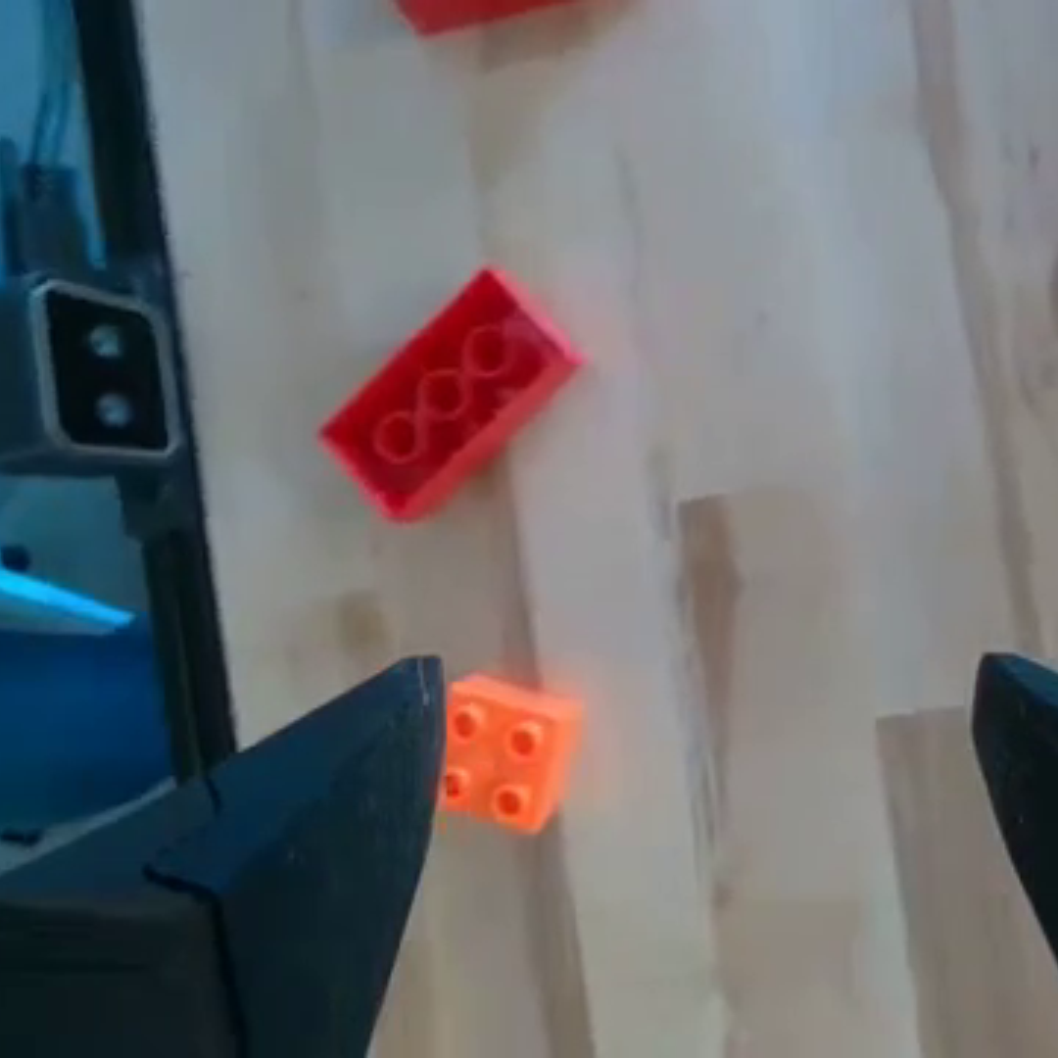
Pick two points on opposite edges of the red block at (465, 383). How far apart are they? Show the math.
True size ≈ 6.5 cm
Opposite edges: (361, 486), (540, 311)
Apparent size = sqrt((540 - 361)^2 + (486 - 311)^2) = 250 px
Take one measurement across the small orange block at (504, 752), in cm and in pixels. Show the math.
True size ≈ 3.5 cm
Opposite edges: (491, 821), (518, 685)
Apparent size = sqrt((518 - 491)^2 + (821 - 685)^2) = 139 px
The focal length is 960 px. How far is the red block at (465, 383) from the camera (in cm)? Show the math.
Distance = focal length * true size / apparent size = 960 * 6.5 / 250 = 25.0 cm
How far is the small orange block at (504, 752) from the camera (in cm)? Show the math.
Distance = focal length * true size / apparent size = 960 * 3.5 / 139 = 24.2 cm
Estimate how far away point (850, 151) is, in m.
0.246
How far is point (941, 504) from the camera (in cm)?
24.3
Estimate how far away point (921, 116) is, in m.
0.243
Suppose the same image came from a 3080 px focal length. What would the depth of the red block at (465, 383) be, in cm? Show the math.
Distance = focal length * true size / apparent size = 3080 * 6.5 / 250 = 80.1 cm
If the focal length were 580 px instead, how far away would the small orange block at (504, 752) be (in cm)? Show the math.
Distance = focal length * true size / apparent size = 580 * 3.5 / 139 = 14.6 cm
